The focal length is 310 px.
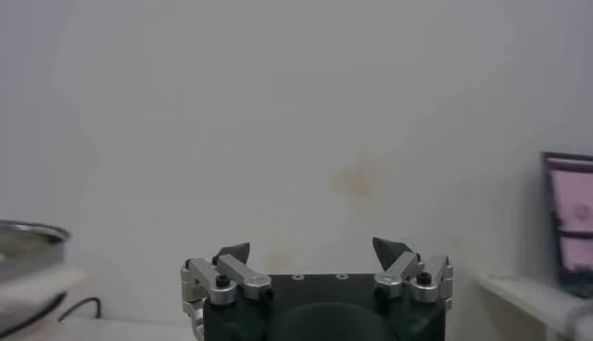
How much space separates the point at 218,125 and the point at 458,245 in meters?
0.562

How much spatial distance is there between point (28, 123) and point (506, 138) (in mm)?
1022

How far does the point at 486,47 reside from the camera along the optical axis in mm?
646

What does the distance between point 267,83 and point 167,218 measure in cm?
34.9

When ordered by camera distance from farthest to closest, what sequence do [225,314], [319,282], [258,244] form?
[258,244]
[319,282]
[225,314]

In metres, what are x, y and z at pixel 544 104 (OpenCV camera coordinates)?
(0.525, -0.154, 0.646)

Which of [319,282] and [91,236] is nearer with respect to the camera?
[319,282]

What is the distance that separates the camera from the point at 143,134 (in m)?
0.642

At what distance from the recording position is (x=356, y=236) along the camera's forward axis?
63.3 centimetres

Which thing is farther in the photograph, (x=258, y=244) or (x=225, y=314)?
(x=258, y=244)

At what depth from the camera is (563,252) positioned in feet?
1.825

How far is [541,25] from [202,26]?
72.7 cm

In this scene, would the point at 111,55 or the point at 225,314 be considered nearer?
the point at 225,314

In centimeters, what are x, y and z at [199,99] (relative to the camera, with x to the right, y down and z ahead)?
(-21.0, -16.2, 64.3)

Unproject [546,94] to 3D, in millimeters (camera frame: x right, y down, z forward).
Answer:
(529, -176, 647)

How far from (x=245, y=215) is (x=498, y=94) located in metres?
0.595

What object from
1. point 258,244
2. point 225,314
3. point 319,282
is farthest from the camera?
point 258,244

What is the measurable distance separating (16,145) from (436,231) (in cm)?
91.0

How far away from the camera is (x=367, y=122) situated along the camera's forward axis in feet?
2.103

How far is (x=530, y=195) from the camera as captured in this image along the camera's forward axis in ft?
2.102

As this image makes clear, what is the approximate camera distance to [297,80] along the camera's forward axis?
64.3 centimetres

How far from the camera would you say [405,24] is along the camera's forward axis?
64.7 centimetres

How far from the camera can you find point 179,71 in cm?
64.6
